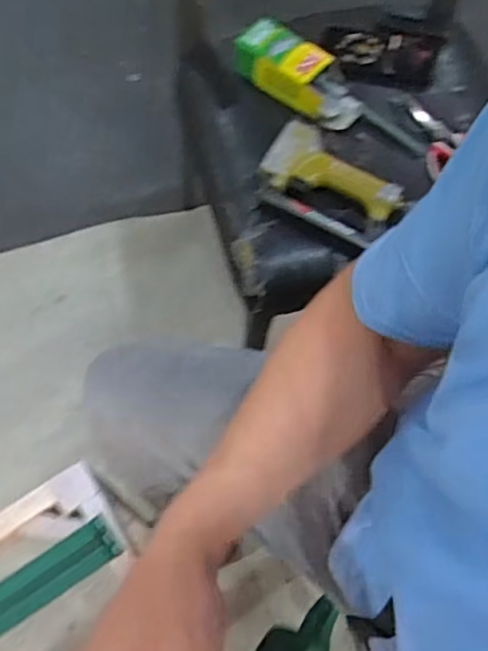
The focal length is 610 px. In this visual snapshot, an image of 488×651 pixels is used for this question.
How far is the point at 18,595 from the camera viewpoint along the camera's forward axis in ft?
1.971

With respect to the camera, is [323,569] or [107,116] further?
[107,116]

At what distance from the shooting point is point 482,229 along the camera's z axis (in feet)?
1.007

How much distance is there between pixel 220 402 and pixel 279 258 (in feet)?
0.780

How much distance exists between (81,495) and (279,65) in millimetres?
603

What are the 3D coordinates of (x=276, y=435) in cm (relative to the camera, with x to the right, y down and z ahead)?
(2.1, 7.2, 39.4)

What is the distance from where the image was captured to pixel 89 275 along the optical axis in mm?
1263

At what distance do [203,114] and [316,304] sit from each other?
0.472 m

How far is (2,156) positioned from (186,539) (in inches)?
57.64

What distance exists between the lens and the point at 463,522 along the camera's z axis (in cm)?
30.7

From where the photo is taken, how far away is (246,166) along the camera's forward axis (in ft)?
2.683

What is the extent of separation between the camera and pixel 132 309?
49.35 inches

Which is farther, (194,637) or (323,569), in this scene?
(323,569)

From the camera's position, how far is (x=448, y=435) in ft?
1.027

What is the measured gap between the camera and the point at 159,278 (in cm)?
127.3

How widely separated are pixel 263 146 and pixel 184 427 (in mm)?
418

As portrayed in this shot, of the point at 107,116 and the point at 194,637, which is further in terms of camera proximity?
the point at 107,116

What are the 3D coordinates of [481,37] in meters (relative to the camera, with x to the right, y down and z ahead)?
(0.692, -0.839, 1.773)

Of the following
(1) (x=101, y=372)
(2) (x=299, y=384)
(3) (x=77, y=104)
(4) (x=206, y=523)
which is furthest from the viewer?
(3) (x=77, y=104)

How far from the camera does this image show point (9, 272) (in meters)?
1.227

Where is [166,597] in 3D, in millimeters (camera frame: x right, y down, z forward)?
(-42, 149, 335)

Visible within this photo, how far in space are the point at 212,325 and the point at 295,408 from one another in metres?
0.869

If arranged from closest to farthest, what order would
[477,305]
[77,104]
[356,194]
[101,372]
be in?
[477,305] < [101,372] < [356,194] < [77,104]
